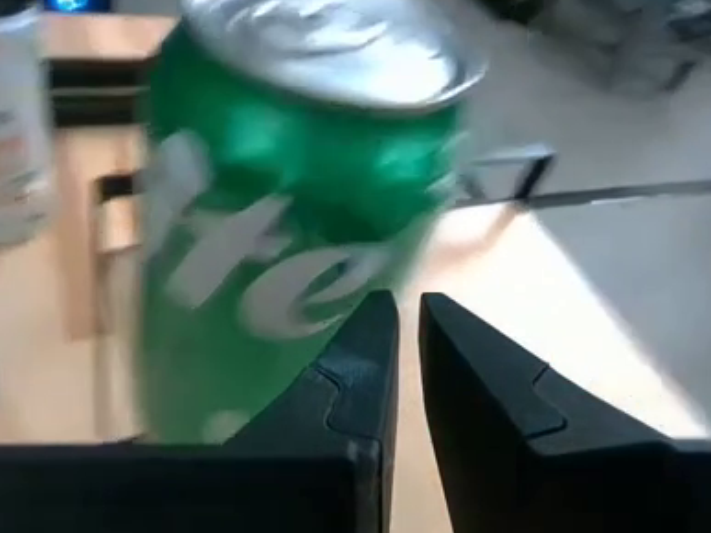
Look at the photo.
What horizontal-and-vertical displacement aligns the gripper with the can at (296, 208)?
2.5 cm to the left and 1.6 cm up

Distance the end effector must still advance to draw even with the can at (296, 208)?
about 1.8 cm

